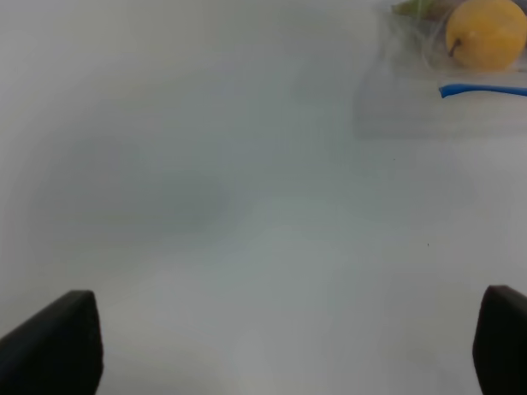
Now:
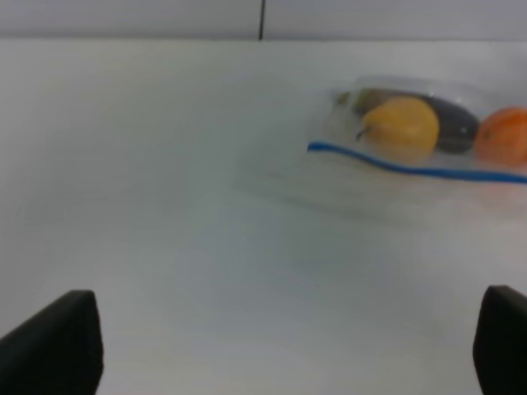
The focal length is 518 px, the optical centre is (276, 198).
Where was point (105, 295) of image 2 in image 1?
[140, 153]
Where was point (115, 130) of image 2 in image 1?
[152, 10]
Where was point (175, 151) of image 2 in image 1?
[213, 32]
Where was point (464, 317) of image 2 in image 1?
[518, 199]
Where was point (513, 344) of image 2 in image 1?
on the gripper
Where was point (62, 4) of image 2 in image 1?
out of view
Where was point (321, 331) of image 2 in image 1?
[364, 201]
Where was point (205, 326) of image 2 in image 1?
[243, 188]
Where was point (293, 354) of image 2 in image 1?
[334, 219]
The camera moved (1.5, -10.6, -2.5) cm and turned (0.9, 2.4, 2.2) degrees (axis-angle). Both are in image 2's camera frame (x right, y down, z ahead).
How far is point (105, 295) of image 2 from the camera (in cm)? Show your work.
Match in image 1: (140, 153)
Lens distortion: small
With the camera's turn undone = (140, 153) rotated by (-0.9, -2.4, -2.2) degrees = (115, 166)
Shift in y = 166 - 295 = -129 px
Pixels from centre = 166 - 198 = -32 px
Depth = (focal length * move down - pixels from centre * move ahead) / shift = (518 * (-10.6) - (-32) * (-2.5)) / (-129) = (-5490.8 - 80) / (-129) = -5570.8 / (-129) = 43.2 cm
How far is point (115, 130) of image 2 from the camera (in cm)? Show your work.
Match in image 1: (152, 10)
Lens distortion: small
With the camera's turn undone = (152, 10) rotated by (-0.9, -2.4, -2.2) degrees = (123, 22)
Shift in y = 22 - 130 = -108 px
Pixels from centre = 22 - 198 = -176 px
Depth = (focal length * move down - pixels from centre * move ahead) / shift = (518 * (-10.6) - (-176) * (-2.5)) / (-108) = (-5490.8 - 440) / (-108) = -5930.8 / (-108) = 54.9 cm
